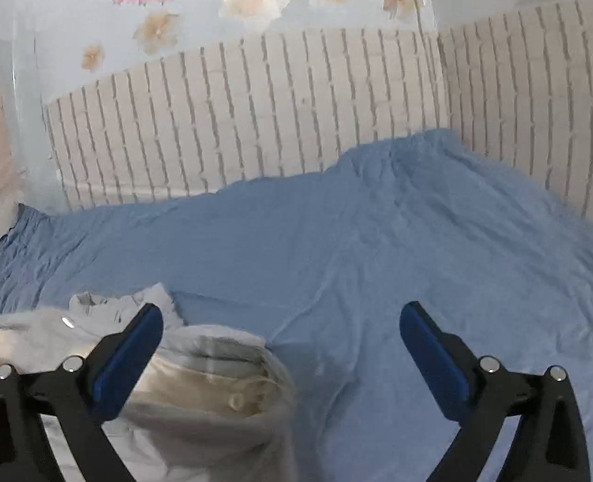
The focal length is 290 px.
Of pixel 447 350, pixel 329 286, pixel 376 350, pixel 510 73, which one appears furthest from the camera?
pixel 510 73

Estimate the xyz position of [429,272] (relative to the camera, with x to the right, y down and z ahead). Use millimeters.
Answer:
(248, 61, 505)

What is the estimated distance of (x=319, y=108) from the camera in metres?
1.066

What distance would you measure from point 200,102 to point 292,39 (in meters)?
0.431

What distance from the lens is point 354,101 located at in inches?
42.08

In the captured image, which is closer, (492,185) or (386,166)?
(492,185)

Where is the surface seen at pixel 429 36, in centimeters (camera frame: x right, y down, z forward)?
(61.4, -89.3, 96.2)

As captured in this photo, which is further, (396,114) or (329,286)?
(396,114)

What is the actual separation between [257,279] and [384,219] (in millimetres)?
364

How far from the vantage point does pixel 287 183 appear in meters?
1.068

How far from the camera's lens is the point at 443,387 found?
7.7 centimetres

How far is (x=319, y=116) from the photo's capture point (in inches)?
42.66

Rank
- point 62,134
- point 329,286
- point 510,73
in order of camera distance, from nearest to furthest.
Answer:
point 329,286 → point 510,73 → point 62,134

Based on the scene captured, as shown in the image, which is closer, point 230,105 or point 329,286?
point 329,286

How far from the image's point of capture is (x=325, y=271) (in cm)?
56.0

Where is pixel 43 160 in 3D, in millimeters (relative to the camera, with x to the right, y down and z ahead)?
(-1199, -359, 948)

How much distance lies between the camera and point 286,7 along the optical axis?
83.6 cm

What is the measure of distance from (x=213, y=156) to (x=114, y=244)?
529 millimetres

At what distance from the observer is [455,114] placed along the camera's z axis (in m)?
1.073

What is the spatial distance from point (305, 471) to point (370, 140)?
116.7 cm

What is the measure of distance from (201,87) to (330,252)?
80.6 centimetres

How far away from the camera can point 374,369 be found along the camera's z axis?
34.1cm

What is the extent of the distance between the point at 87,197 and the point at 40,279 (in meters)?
0.654
